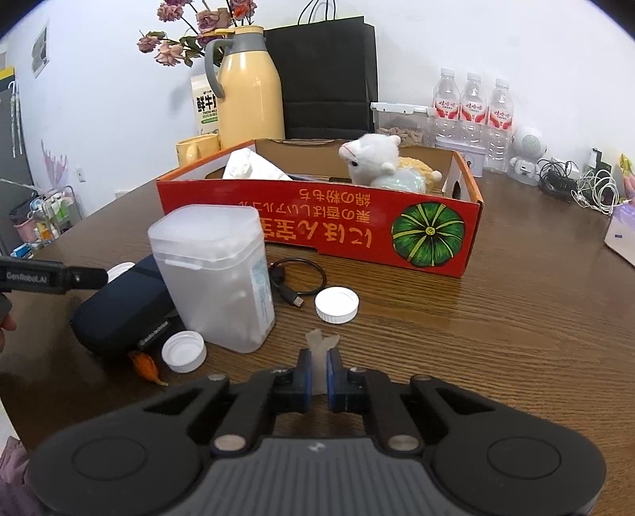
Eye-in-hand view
Prompt: Which one is closer up, the spot at pixel (283, 224) or the spot at pixel (81, 360)?
Response: the spot at pixel (81, 360)

Prompt: Which one is closer up, the spot at pixel (242, 77) or the spot at pixel (106, 334)?
Response: the spot at pixel (106, 334)

Prompt: Which one is closer up, the spot at pixel (273, 47) or the spot at pixel (410, 330)?
Response: the spot at pixel (410, 330)

Prompt: From this vantage point, how far off is the spot at pixel (198, 63)?
Response: around 66.7 cm

Prompt: How far would I have to move to get from the spot at pixel (273, 47) to the spot at pixel (198, 63) in a straight line?
Response: around 34.7 cm

Prompt: Between the spot at pixel (410, 330) and the spot at pixel (283, 224), how far is it?
Response: around 14.3 cm

Prompt: Report the point-to-point distance between the spot at pixel (106, 334) and the spot at pixel (81, 360).
Response: around 6.7 cm

